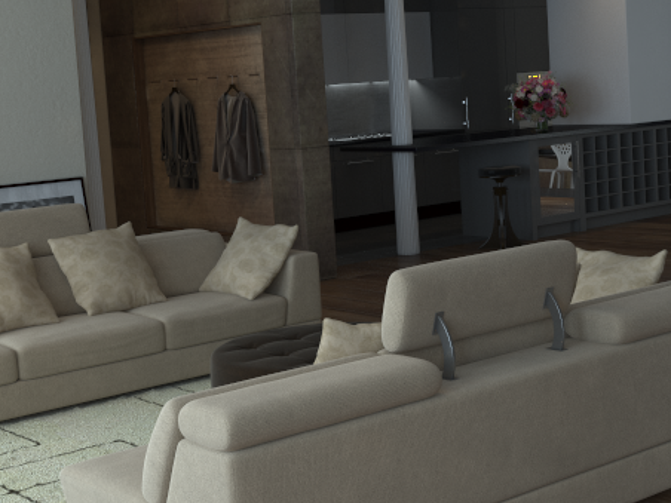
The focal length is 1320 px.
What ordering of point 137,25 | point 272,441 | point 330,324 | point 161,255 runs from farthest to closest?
point 137,25 > point 161,255 > point 330,324 > point 272,441

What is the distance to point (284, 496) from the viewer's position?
3.52 metres

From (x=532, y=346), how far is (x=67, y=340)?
2.72 meters

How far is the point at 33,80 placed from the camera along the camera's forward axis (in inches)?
336

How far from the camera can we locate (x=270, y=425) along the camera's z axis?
3478 millimetres

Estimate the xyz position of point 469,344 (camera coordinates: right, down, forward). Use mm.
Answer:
(438, 304, 4283)

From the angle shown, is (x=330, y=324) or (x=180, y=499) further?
(x=330, y=324)

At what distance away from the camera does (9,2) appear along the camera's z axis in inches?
331

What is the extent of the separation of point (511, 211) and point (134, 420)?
625 centimetres

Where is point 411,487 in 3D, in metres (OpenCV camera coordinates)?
(0.22, 0.68, 3.80)

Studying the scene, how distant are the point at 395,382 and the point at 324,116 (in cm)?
642

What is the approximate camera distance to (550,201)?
38.4ft

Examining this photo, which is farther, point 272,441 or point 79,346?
point 79,346

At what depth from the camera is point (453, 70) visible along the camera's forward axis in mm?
14036

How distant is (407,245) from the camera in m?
11.2

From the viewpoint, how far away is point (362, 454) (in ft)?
12.1

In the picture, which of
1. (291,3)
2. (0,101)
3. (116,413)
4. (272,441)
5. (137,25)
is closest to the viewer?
(272,441)

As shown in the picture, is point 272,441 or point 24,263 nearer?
point 272,441

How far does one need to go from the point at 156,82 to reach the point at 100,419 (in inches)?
228

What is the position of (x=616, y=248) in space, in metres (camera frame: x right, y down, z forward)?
(2.32, -0.03, 10.77)

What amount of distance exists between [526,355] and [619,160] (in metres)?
8.27

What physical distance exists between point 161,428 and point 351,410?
53 cm

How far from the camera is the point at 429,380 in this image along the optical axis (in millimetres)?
3822
